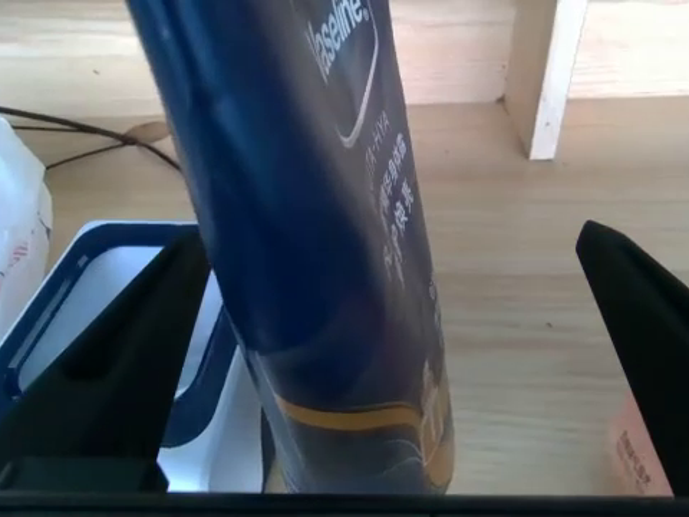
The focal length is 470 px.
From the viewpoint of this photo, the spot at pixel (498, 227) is twenty-nine centimetres away.
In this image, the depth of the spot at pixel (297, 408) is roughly eight centimetres.
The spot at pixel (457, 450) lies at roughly nineteen centimetres from the camera.
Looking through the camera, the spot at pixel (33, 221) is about twenty-eight centimetres away.
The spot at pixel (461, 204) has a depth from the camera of thirty-one centimetres.
